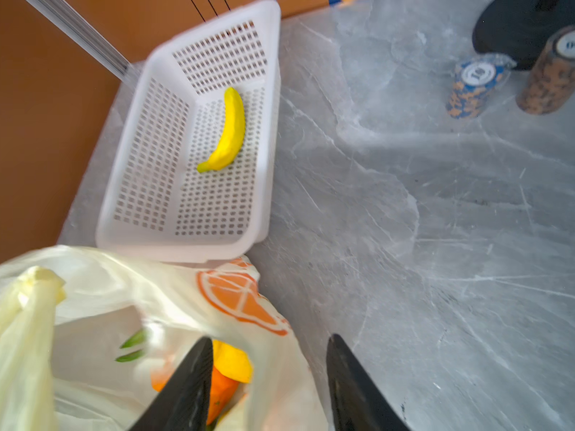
1. Depth-wise, pixel (542, 302) or pixel (236, 151): which comes first? Tell me briefly.
Looks like pixel (542, 302).
2. Depth-wise, pixel (394, 29) or pixel (18, 212): which comes first? Tell me briefly.
Looks like pixel (394, 29).
3. Depth-wise, pixel (161, 103) or pixel (376, 214): which comes first? Tell me briefly.
Looks like pixel (376, 214).
4. So how far is pixel (236, 151) from pixel (18, 212)? Tell me briefly.
They're about 538 millimeters apart.
5. What's the length of the vector from pixel (394, 29) to pixel (290, 187)? Tell me briefly.
They're about 277 millimeters apart.
6. What's the z-distance of pixel (290, 187) from the camera? Tell me briefly.
360 millimeters or so.
